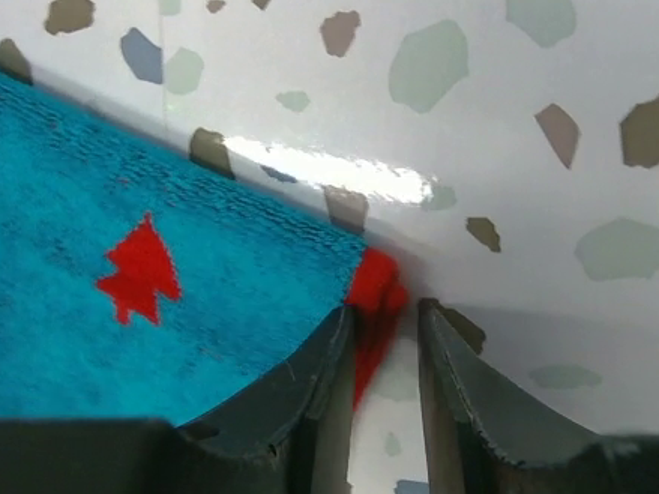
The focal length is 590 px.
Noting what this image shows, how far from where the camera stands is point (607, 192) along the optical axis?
4.71 inches

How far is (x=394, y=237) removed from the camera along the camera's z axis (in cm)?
14.6

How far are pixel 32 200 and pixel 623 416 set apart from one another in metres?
0.178

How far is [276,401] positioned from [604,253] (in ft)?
0.261

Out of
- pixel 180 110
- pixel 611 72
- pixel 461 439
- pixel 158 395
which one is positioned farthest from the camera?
pixel 158 395

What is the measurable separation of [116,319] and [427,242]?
0.102m

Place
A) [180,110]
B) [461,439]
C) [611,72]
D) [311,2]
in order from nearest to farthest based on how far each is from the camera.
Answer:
1. [461,439]
2. [611,72]
3. [311,2]
4. [180,110]

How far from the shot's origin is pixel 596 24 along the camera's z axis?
0.110 metres

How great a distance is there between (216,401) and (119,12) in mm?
112

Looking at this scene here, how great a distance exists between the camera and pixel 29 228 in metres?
0.193

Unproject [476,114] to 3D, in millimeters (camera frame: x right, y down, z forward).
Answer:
(32, -29, 127)

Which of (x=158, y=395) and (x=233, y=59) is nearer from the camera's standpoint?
(x=233, y=59)

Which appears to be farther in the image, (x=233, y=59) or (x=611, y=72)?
(x=233, y=59)

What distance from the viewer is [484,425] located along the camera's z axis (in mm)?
75

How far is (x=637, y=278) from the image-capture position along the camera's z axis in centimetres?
12.2

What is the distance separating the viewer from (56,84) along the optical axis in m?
0.180

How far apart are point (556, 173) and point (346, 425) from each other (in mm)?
76

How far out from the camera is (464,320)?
14.5cm

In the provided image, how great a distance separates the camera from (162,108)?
16.5 cm

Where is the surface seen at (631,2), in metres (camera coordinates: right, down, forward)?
(0.057, -0.047, 0.106)

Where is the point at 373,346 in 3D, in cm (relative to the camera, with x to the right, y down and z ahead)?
(1.2, 2.6, 15.5)

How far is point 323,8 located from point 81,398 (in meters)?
0.152

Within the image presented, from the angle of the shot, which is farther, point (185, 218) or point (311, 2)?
point (185, 218)
